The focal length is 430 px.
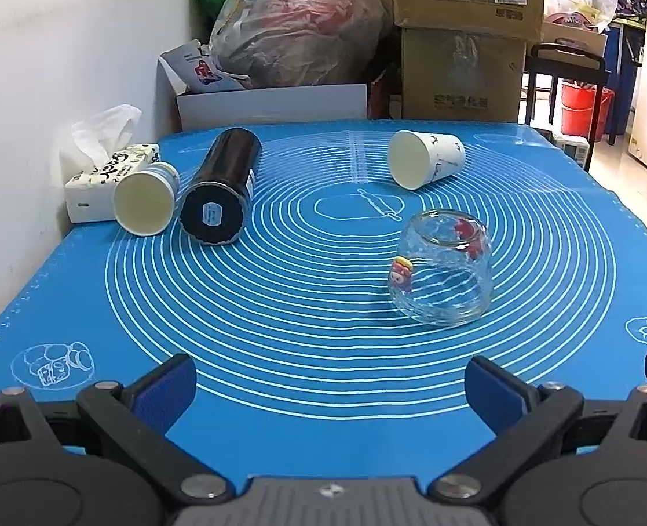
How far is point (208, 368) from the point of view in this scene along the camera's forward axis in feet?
0.927

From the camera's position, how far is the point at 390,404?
9.88 inches

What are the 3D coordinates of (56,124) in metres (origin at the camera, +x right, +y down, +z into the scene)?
(-0.332, -0.169, 0.442)

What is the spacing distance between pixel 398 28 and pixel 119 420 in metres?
0.989

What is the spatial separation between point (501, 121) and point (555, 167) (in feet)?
0.897

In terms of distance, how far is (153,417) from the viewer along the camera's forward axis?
10.8cm

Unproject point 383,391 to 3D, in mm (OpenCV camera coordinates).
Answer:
(37, 80, 260)

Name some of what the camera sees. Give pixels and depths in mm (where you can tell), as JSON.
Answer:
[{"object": "tissue box", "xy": [103, 174], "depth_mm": 457}, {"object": "black cylinder bottle", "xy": [222, 195], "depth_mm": 391}, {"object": "white paper cup", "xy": [424, 158], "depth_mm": 466}, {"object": "blue mat", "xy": [309, 319], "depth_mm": 322}, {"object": "clear glass cup", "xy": [442, 273]}]

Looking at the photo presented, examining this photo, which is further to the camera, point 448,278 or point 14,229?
point 14,229

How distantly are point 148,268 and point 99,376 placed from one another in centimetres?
13.7

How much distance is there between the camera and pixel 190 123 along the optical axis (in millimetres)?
795

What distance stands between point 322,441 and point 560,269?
26.5cm

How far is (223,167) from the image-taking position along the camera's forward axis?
416 millimetres

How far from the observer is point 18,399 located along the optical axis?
0.077 m

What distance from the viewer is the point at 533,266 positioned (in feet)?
1.178

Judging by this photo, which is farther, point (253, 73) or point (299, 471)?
point (253, 73)

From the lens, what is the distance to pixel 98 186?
44.8cm
